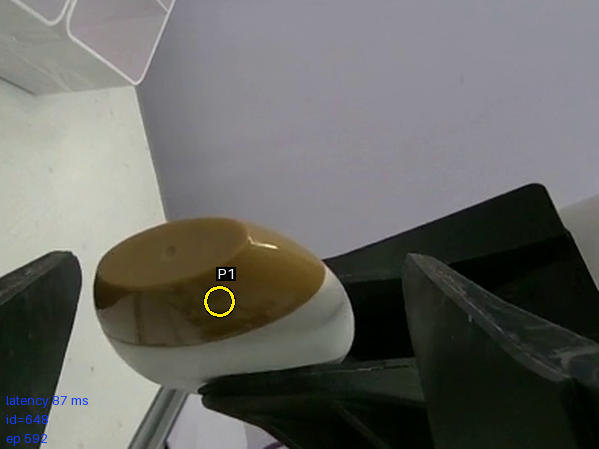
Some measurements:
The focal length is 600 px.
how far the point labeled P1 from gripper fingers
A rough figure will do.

approx 0.02 meters

